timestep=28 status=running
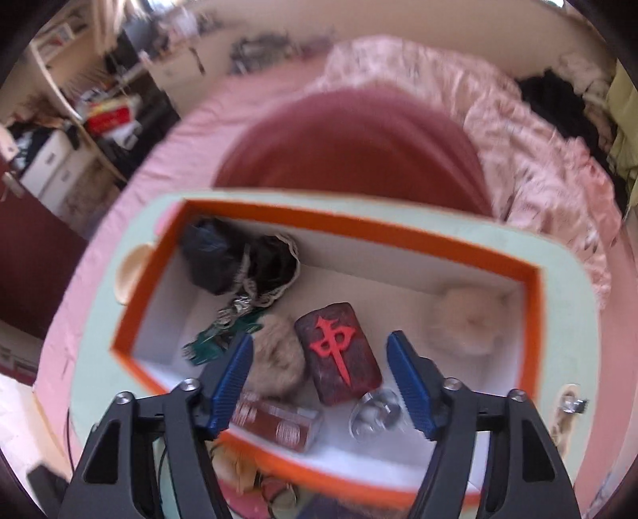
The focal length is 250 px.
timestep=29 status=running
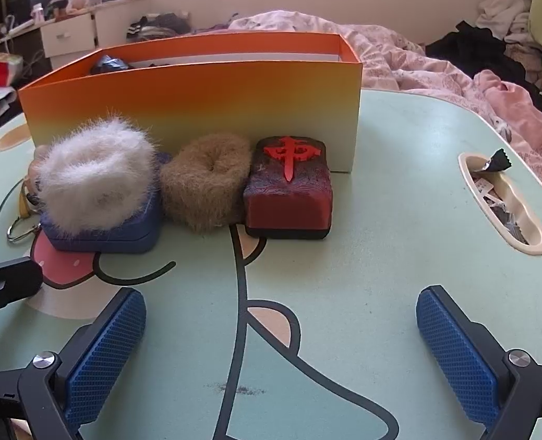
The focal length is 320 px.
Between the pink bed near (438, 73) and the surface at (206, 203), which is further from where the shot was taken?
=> The pink bed near (438, 73).
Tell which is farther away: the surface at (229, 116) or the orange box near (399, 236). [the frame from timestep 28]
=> The surface at (229, 116).
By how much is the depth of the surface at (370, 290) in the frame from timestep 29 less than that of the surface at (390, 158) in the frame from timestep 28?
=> 0.067 m.
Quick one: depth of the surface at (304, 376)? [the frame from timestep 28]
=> About 0.135 m.
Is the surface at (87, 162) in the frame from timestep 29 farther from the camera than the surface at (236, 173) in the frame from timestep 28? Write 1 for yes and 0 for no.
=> 0
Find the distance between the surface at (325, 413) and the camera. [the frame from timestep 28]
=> About 0.137 m.
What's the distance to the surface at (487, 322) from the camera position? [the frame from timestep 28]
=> About 0.120 m.
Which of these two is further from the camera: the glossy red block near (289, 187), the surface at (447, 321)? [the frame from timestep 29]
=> The glossy red block near (289, 187).
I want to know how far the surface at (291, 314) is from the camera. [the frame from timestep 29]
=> About 0.118 m.
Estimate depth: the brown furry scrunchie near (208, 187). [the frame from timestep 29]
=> About 0.138 m.
